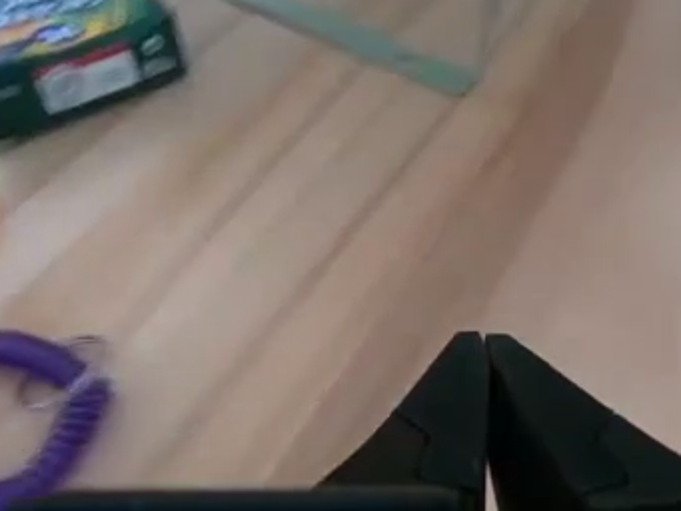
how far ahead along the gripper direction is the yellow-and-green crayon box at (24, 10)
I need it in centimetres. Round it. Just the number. 13
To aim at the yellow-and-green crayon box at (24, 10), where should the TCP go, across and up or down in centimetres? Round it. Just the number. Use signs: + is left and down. [15, -6]
